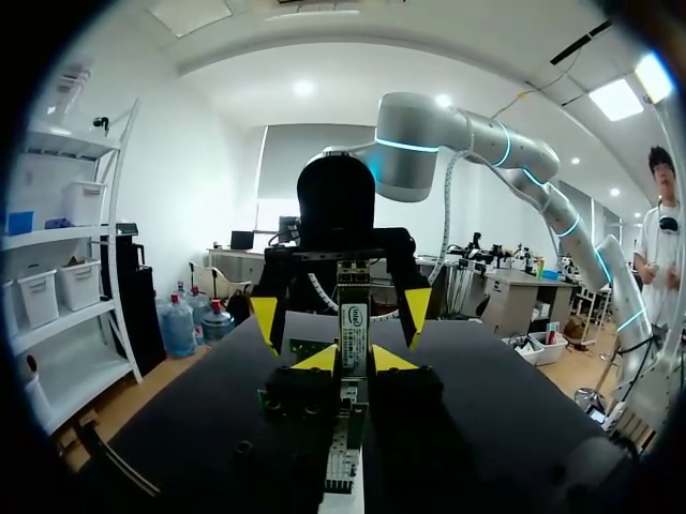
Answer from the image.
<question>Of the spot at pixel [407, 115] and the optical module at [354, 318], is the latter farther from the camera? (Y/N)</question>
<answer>N</answer>
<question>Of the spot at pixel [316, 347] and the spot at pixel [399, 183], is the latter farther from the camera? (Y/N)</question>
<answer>Y</answer>
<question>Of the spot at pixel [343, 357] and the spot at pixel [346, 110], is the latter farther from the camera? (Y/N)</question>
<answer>Y</answer>
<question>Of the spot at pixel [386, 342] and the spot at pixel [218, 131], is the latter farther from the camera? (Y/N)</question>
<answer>Y</answer>
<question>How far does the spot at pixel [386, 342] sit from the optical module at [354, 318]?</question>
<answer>It comes to 44.0 cm.</answer>
